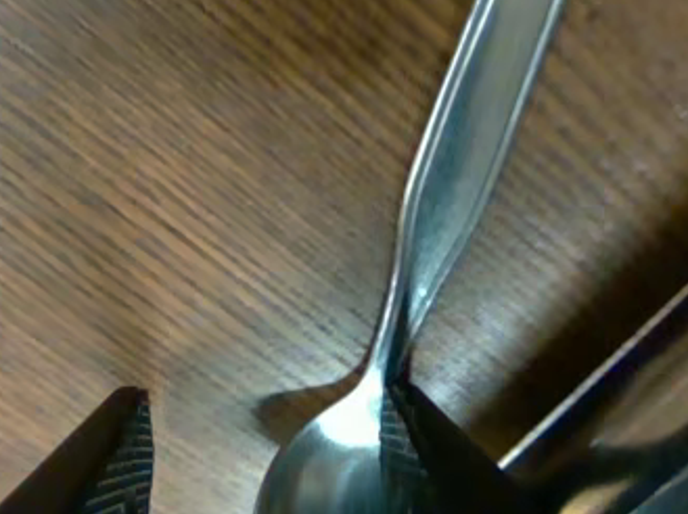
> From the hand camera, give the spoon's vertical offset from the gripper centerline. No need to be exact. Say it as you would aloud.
Down: two centimetres.
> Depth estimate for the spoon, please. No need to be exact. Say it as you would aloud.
Ten centimetres.
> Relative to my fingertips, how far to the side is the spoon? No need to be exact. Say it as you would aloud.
Right: one centimetre.
